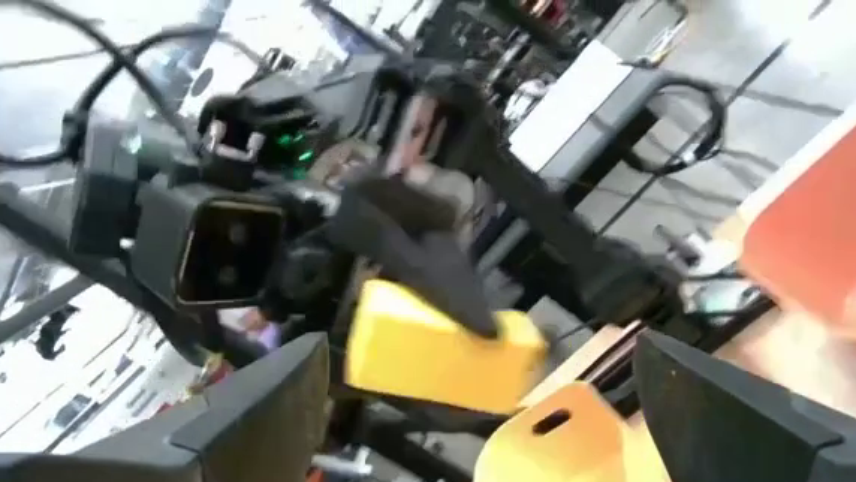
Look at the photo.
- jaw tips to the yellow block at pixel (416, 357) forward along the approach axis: 0.054 meters
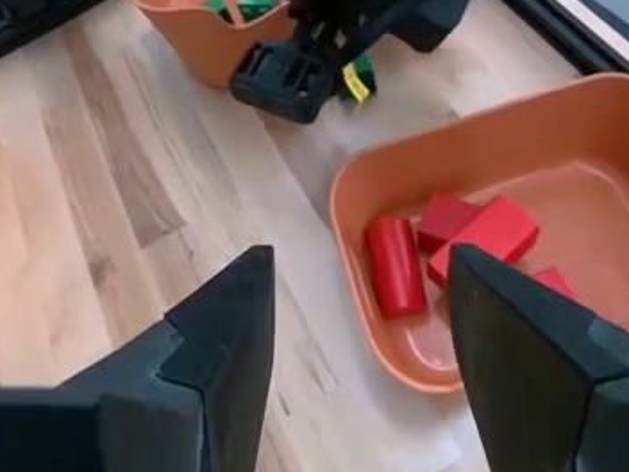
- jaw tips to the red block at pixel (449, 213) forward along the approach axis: 0.243 meters
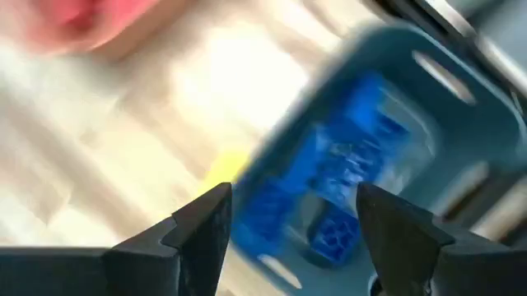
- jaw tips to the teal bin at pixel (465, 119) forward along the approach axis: 0.129 meters
